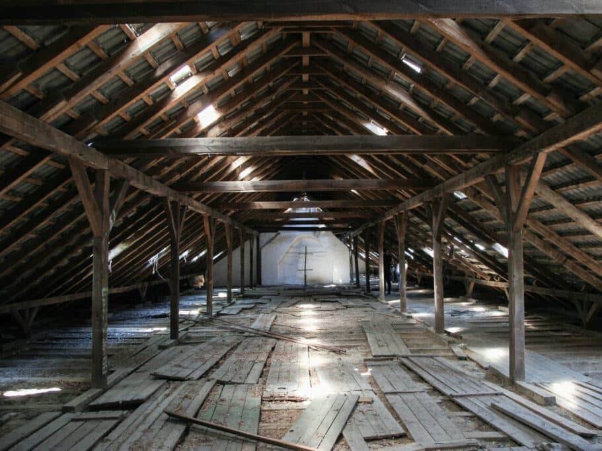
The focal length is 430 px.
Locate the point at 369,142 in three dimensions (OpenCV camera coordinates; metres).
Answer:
(1.04, -1.26, 6.57)

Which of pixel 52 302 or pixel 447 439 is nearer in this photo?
pixel 447 439

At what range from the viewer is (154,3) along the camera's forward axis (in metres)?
3.00

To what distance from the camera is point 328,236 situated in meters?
26.5

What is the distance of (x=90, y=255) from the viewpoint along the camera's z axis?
9.07 meters

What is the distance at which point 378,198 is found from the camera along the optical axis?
14.5 metres

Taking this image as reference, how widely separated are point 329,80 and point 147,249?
7123mm

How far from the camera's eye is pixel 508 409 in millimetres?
5004

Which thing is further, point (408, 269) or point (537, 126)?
point (408, 269)

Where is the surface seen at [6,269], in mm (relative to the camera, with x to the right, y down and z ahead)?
(-4741, 702, 7063)

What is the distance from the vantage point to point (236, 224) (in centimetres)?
1796

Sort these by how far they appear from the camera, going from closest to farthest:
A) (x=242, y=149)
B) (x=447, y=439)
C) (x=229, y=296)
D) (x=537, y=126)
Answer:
(x=447, y=439) < (x=537, y=126) < (x=242, y=149) < (x=229, y=296)

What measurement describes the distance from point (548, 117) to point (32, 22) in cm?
541

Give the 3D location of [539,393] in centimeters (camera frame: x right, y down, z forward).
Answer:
(296, 208, 536)

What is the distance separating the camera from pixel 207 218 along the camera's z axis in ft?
42.4

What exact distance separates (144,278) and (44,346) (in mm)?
6476

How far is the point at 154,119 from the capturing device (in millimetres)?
6510

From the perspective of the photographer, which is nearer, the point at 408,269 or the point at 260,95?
the point at 260,95

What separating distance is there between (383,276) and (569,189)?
10.5m

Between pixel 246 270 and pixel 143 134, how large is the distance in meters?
20.2

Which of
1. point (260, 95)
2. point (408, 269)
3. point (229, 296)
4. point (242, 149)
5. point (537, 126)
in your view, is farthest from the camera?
point (408, 269)

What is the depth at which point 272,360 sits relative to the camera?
25.2 ft

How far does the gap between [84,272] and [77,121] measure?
5650 millimetres
